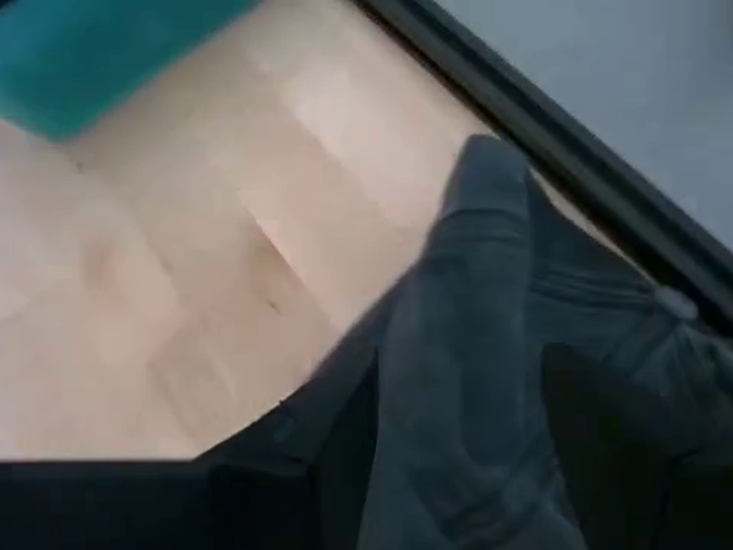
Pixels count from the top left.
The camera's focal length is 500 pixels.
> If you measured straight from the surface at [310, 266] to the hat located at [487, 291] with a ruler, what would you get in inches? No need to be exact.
Estimated: 4 inches.
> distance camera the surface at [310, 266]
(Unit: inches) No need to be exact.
It's about 9 inches away.
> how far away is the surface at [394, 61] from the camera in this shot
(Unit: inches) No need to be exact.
10 inches, roughly.
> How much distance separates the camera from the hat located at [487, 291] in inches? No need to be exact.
The depth is 6 inches.
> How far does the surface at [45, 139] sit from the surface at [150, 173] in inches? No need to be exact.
They're about 3 inches apart.
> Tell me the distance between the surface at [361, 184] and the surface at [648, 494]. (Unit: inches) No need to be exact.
Close to 7 inches.
